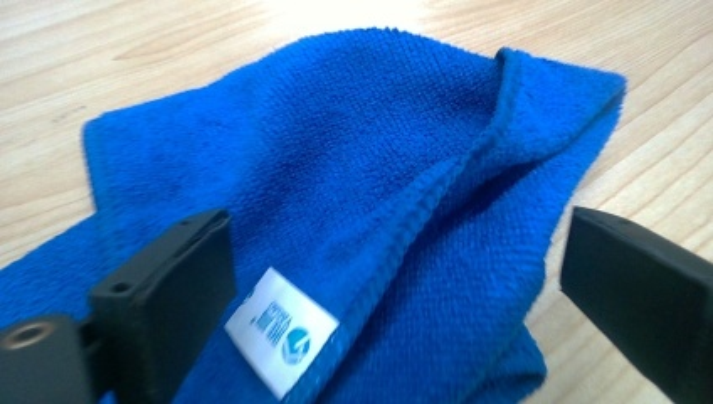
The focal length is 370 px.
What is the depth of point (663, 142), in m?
0.151
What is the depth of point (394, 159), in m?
0.108
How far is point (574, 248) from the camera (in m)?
0.085
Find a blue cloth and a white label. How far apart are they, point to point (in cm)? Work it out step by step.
Blue cloth: at (353, 194), depth ≈ 10.6 cm
White label: at (281, 332), depth ≈ 8.8 cm
Difference across the image ≈ 3.8 cm
Depth difference = 10.6 - 8.8 = 1.8 cm
Distance = √(difference across the image² + depth difference²) = √(3.8² + 1.8²) = 4.2 cm
